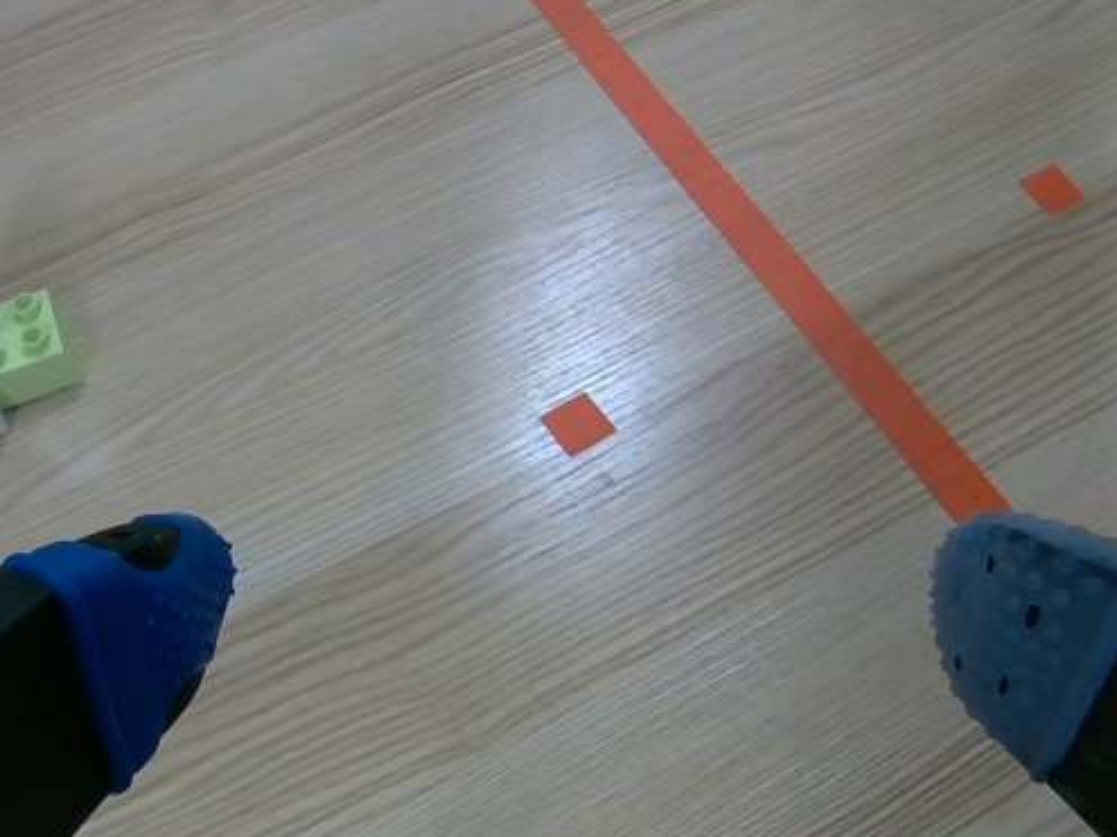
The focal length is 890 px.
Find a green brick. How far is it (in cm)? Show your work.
Pixel: (21, 353)
Endpoints: (3, 302), (38, 395)
Size in pixels = √((38 - 3)² + (395 - 302)²) = 99 px
Real size ≈ 3.7 cm
Depth = focal length · real size / size in pixels = 890 · 3.7 / 99 = 33.3 cm
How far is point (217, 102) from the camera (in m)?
0.386
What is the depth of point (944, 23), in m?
0.377
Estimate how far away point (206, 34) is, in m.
0.401
